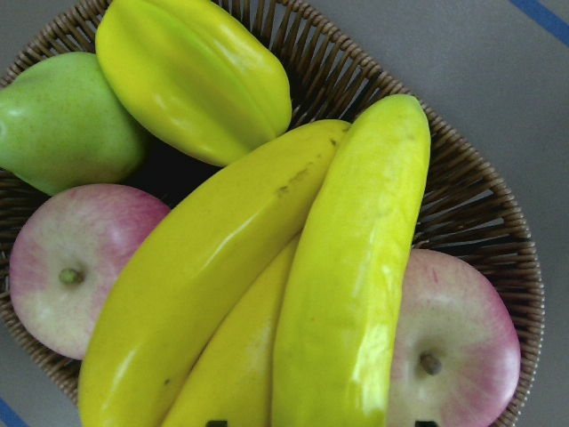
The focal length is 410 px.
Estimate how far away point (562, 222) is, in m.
0.233
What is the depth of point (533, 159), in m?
0.236
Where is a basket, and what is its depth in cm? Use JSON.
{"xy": [471, 217], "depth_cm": 21.4}
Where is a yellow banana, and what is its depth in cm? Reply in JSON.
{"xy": [194, 266], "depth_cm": 14.7}
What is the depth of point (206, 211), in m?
0.156
